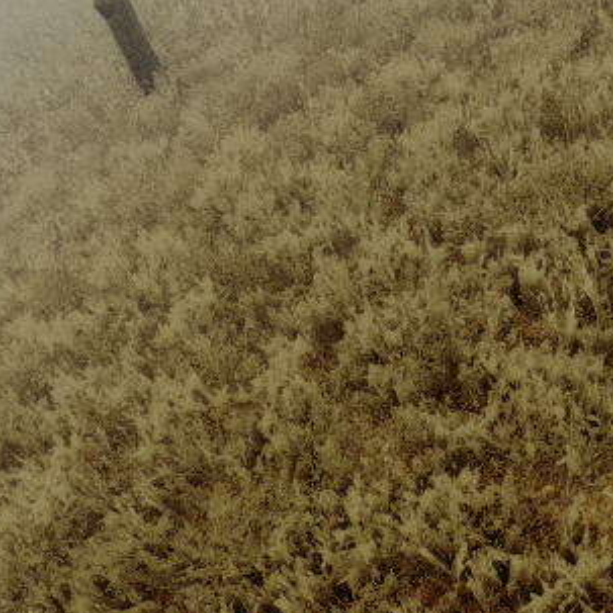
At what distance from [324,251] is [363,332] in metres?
1.47

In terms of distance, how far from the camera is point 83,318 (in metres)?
5.21

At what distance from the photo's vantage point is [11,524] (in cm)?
384

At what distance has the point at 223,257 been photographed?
496 cm

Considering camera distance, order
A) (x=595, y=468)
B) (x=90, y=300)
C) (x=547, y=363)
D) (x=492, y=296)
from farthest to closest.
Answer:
1. (x=90, y=300)
2. (x=492, y=296)
3. (x=547, y=363)
4. (x=595, y=468)

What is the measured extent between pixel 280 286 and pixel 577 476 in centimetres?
274

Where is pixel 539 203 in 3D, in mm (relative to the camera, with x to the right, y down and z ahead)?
(1456, -613, 4324)

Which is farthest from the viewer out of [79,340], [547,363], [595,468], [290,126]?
[290,126]

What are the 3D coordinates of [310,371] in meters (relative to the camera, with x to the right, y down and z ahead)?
(0.02, 0.44, 4.19)

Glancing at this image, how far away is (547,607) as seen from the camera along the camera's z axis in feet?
8.73

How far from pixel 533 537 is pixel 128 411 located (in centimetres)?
283

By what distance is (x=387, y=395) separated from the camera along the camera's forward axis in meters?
3.98

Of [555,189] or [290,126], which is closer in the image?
[555,189]

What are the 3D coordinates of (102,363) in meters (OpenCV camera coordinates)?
(-1.74, 0.50, 5.40)

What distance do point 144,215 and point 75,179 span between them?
1.85m

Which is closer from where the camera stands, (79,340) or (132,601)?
(132,601)

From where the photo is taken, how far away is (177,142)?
7498 millimetres

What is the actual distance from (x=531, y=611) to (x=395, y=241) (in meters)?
2.55

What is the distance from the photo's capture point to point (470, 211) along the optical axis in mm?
4663

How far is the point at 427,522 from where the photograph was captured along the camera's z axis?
3.08 meters

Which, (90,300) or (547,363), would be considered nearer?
(547,363)

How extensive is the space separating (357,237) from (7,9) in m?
18.1

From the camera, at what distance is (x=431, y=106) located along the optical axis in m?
5.53
